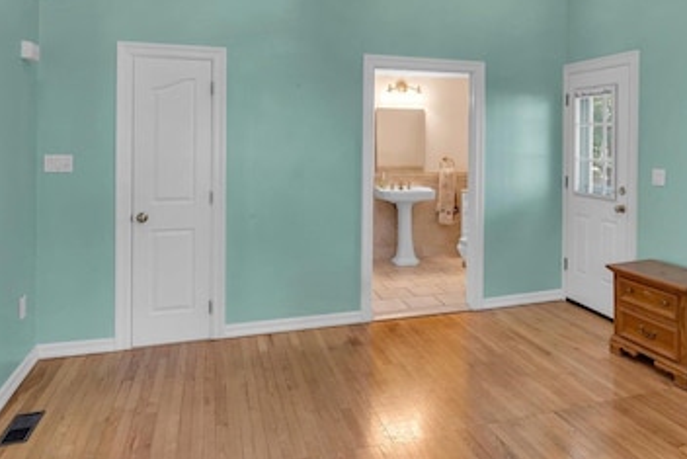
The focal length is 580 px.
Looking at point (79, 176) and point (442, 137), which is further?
point (442, 137)

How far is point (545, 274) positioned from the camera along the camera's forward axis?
501 centimetres

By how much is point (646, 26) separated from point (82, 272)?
14.1ft

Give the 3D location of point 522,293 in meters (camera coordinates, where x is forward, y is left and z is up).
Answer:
(4.98, -1.58, -0.56)

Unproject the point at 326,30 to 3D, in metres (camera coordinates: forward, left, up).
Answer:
(4.32, 0.12, 1.53)

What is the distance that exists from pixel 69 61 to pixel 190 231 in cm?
138

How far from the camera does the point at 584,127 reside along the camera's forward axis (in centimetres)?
465

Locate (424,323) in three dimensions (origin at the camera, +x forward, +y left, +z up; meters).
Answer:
(4.63, -0.66, -0.73)

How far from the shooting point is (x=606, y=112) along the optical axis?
4.35m

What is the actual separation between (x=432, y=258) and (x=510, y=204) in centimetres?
205

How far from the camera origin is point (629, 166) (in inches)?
161

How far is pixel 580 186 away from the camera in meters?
4.77

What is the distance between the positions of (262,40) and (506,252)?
2.65 metres

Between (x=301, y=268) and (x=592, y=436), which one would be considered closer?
(x=592, y=436)

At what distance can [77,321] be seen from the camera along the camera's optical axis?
428 cm

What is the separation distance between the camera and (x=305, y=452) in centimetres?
288

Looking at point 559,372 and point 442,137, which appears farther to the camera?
point 442,137

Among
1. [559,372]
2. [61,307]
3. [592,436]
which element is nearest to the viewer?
[592,436]

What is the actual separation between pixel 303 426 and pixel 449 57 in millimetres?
2988

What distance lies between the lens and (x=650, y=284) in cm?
344

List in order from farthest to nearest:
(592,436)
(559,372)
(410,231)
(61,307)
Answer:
(410,231) > (61,307) > (559,372) > (592,436)

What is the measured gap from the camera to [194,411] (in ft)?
11.1

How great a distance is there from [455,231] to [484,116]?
7.91 feet
